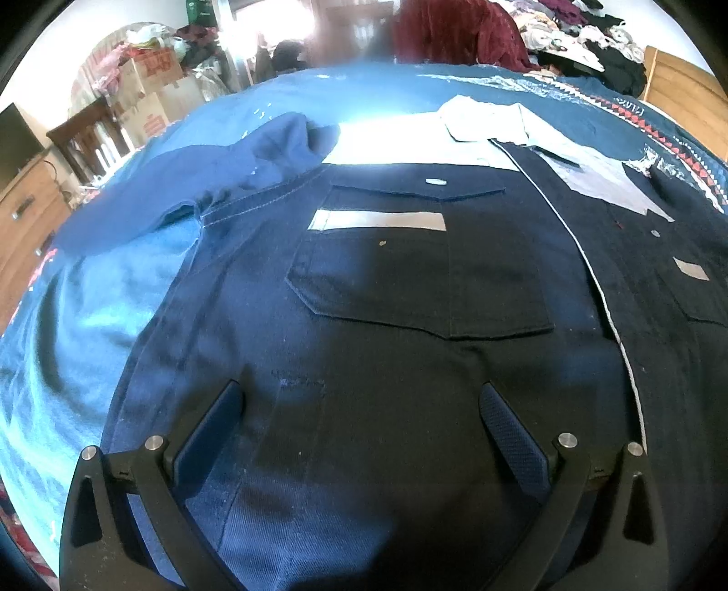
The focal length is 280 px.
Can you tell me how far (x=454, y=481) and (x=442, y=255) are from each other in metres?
0.114

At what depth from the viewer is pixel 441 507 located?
0.245ft

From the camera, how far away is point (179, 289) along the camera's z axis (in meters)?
0.144

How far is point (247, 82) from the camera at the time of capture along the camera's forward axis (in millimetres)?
1603

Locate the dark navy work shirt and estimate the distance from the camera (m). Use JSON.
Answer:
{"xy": [409, 363], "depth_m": 0.114}

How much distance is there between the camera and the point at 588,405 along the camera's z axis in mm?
93

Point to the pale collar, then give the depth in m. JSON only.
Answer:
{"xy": [482, 121], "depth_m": 0.284}

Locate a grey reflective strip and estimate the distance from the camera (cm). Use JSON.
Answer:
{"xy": [377, 222], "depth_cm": 17.3}

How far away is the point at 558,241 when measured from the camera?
0.515 feet

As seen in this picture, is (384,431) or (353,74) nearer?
(384,431)

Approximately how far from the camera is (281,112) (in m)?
0.374

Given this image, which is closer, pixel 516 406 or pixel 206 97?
pixel 516 406

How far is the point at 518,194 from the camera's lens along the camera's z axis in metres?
0.190

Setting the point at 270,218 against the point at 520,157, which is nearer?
the point at 270,218

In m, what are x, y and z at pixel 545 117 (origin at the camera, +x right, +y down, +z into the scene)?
(0.321, -0.327, 0.333)

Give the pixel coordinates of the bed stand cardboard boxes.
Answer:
(150,91)

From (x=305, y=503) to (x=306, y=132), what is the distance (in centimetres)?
33.9

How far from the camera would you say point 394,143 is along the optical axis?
26.4 centimetres

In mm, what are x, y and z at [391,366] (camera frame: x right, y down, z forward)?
(12, 26, 113)

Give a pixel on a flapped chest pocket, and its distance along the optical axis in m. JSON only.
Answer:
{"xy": [422, 291], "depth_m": 0.137}

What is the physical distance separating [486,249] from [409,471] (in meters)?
0.127
